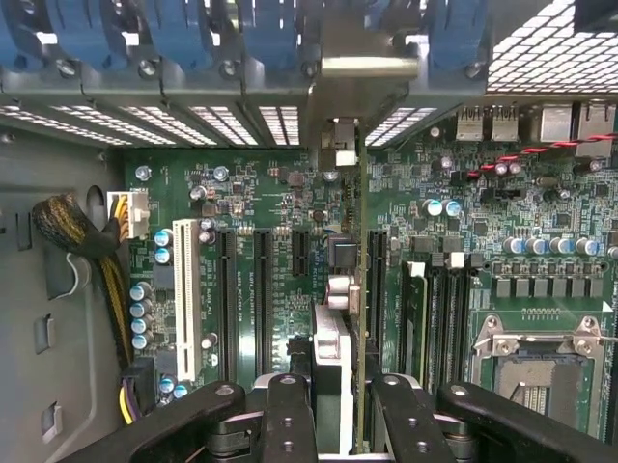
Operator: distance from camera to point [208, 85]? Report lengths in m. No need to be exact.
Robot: The camera is 0.10 m from point [208, 85].
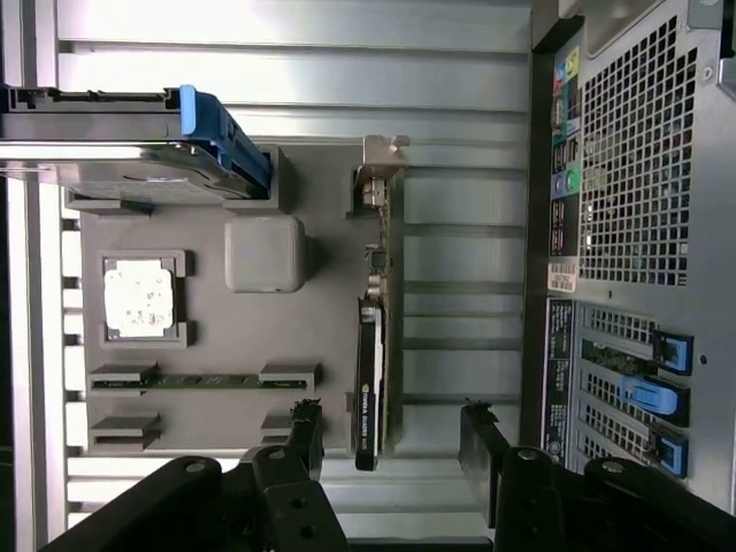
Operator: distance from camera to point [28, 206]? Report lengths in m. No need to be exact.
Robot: The camera is 0.31 m from point [28, 206].
